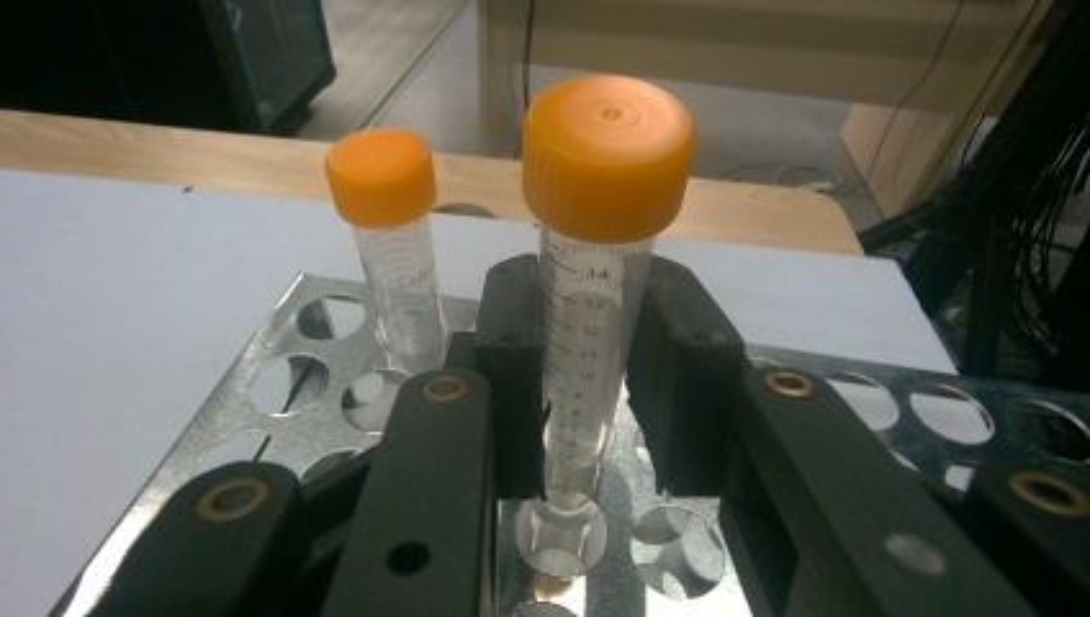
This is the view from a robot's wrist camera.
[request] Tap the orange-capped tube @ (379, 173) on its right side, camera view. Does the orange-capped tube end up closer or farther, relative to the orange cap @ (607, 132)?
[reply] Farther
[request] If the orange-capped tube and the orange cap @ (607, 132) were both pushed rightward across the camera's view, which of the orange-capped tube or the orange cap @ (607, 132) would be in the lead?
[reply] The orange cap
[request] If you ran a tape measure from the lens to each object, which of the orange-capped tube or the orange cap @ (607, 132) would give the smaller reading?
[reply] The orange cap
